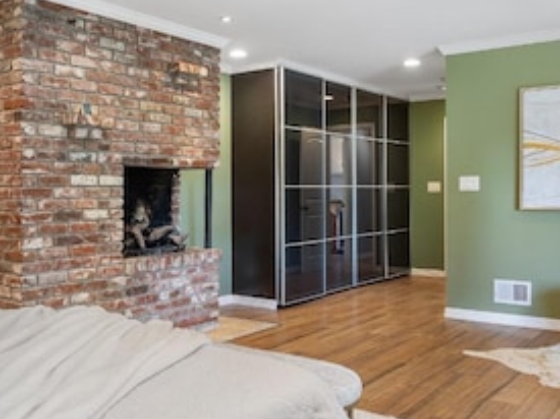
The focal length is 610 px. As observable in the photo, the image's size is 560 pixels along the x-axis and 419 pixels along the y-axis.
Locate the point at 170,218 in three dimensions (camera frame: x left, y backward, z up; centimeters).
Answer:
(88, -487, -7)

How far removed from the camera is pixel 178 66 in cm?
452

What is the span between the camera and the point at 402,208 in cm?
768

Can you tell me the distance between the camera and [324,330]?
484cm

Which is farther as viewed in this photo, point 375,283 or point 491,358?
point 375,283

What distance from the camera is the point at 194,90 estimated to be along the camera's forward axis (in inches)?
187

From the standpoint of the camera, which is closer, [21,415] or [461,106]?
[21,415]

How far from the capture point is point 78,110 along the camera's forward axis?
380 centimetres

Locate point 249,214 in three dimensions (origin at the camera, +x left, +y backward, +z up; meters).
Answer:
(0.30, -5.88, -0.05)

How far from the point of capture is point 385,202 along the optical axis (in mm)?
7318

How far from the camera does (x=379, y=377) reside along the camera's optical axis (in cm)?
367

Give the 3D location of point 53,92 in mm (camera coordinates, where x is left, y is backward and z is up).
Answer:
(1378, -3708, 715)

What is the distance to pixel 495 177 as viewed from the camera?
504 cm

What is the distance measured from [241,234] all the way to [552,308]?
2.79 m

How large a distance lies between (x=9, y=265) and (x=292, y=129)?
305 cm

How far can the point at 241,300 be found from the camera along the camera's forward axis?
5.97 m

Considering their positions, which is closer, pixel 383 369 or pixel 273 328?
pixel 383 369

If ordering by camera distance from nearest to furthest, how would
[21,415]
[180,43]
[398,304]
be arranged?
[21,415], [180,43], [398,304]

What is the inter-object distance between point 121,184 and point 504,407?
2682 millimetres

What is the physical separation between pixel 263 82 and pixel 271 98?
196 mm

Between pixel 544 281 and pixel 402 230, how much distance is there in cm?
289

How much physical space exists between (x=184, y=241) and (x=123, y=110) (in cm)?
121

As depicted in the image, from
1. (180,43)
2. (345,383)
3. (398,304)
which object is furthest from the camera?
(398,304)
